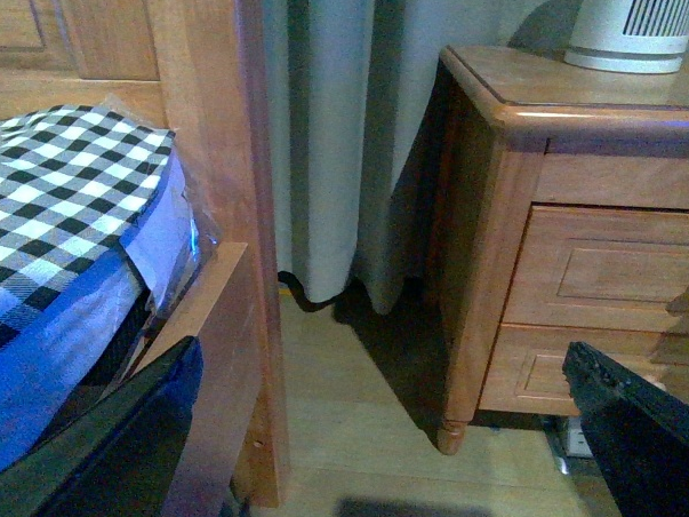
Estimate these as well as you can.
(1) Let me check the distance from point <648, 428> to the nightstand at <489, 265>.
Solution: It's about 39.5cm.
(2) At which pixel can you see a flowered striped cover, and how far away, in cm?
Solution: I can't tell, because I don't see any flowered striped cover.
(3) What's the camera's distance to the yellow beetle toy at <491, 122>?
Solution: I'd need a view that shows the yellow beetle toy, and this one doesn't.
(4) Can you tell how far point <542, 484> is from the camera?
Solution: Depth: 60.8cm.
